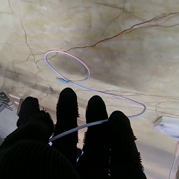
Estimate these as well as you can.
The distance between the lens and the small plug at x=62, y=80 is 10.3in.
In camera coordinates, the surface at x=74, y=37 has a depth of 5.8in.
From the lens, the surface at x=10, y=11 is about 5.5in away.
From the viewpoint of this photo, the surface at x=149, y=83 is 7.1in away.
The estimated depth of the surface at x=144, y=25 from the camera is 4.5in.
From the viewpoint of this photo, the surface at x=131, y=43 is 5.2in away.
The distance from the camera to the surface at x=119, y=49 is 5.7in.
The distance from the camera to the surface at x=90, y=20 comes out to 4.8in.
